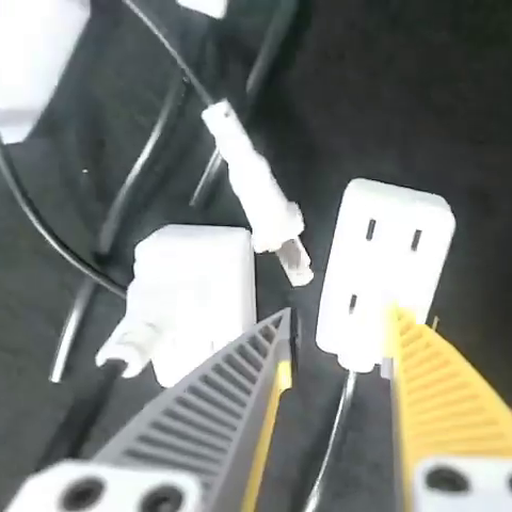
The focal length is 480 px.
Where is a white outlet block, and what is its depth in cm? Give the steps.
Location: (393, 235)
Edges: (362, 371), (404, 188)
Size in the image = √((404 − 362)² + (371 − 188)²) = 188 px
Physical size ≈ 5.7 cm
Distance = focal length × physical size ÷ size in the image = 480 × 5.7 ÷ 188 = 14.6 cm
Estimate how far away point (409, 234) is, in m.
0.134
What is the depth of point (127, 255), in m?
0.163
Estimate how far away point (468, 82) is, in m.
0.136
